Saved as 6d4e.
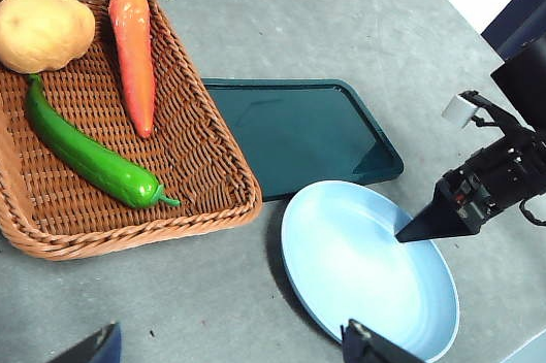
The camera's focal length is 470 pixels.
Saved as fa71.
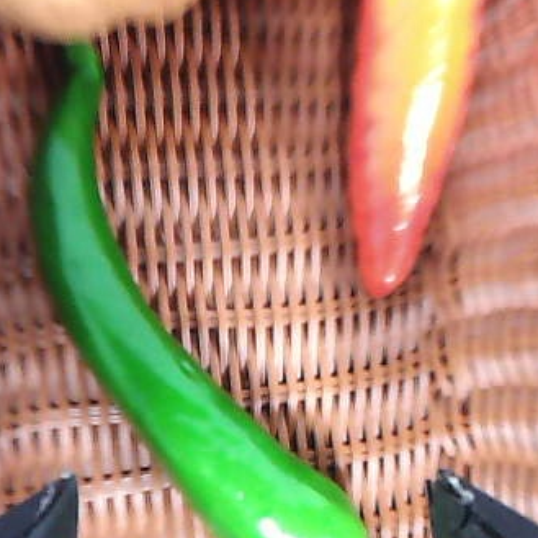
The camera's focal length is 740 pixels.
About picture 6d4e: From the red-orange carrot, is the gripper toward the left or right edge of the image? right
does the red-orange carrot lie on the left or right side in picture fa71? right
